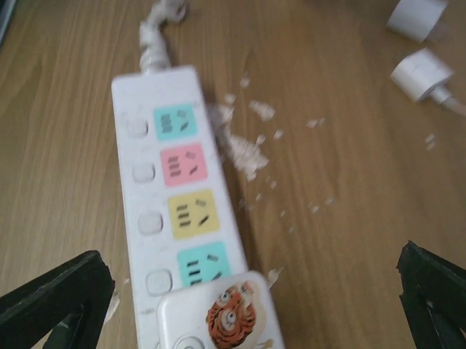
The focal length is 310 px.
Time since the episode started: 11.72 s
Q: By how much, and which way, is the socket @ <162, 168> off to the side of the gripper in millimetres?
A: Close to 73 millimeters left.
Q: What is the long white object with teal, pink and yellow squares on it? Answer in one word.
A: Powerstrip
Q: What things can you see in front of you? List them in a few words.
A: Power strip, tiger-picture item, white plug, wooden surface, gripper fingers
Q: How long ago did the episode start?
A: 11.72 s ago
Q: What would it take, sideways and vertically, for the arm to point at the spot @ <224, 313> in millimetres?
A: Slide 15 millimeters left and 59 millimeters down.
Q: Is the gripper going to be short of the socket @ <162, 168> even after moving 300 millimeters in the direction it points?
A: no
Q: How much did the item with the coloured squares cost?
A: I can't tell its price from the photo.
